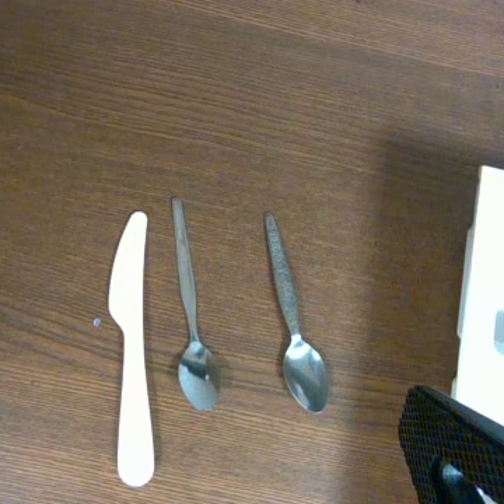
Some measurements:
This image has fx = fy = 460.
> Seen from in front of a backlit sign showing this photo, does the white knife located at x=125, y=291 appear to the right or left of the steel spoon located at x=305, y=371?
left
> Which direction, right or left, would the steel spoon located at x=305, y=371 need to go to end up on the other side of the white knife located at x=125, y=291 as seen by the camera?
left
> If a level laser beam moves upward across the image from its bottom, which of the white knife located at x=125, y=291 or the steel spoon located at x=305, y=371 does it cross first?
the steel spoon
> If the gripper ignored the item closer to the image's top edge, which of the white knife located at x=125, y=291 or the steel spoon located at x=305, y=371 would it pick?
the steel spoon
